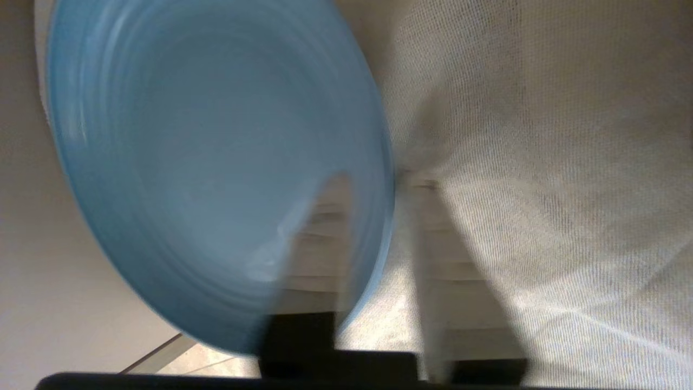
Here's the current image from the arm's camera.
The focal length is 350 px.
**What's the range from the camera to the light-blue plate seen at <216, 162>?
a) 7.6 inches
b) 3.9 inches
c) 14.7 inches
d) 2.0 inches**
a

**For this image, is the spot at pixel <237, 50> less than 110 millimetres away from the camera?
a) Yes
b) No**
b

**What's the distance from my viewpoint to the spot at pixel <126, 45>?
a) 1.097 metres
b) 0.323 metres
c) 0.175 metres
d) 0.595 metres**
c

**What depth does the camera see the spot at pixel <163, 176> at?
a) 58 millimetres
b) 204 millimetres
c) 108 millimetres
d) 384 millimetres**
b

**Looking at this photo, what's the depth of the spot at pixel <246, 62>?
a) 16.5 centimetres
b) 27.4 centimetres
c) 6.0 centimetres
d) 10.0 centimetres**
a

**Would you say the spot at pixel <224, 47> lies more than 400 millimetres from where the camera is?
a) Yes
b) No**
b

